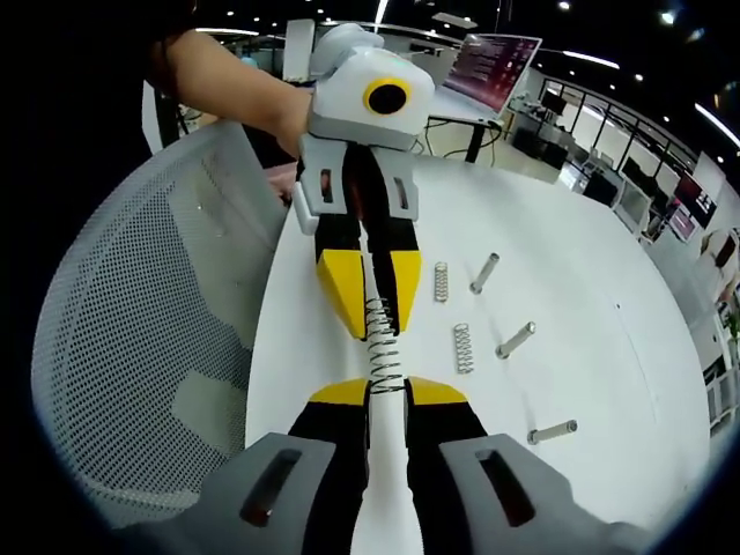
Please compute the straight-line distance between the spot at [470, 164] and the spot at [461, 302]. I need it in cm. Straight line: 48.1 cm.
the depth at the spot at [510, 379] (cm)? About 21.1 cm from the camera.
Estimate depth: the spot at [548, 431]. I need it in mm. Looks like 145 mm.
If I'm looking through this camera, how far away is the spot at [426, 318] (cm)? Somewhere near 25.2 cm.
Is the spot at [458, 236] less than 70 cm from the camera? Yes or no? yes
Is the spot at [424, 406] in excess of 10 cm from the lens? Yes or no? no
